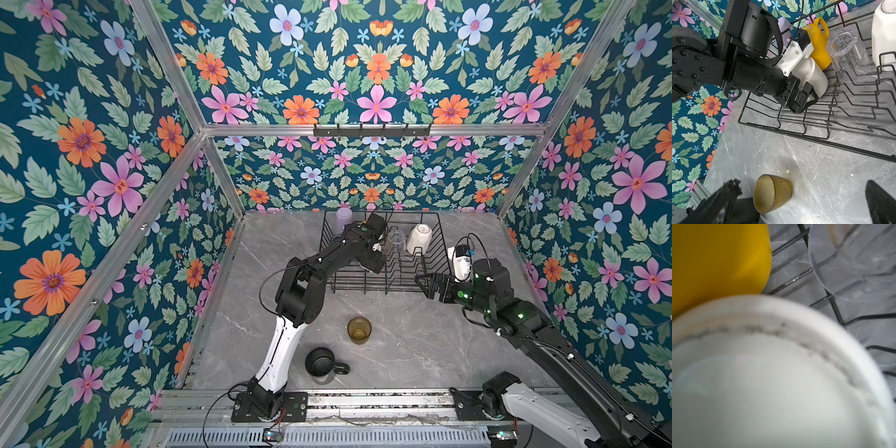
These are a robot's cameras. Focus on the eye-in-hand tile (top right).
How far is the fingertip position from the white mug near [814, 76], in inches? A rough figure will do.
10 in
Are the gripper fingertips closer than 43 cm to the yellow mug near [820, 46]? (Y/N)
Y
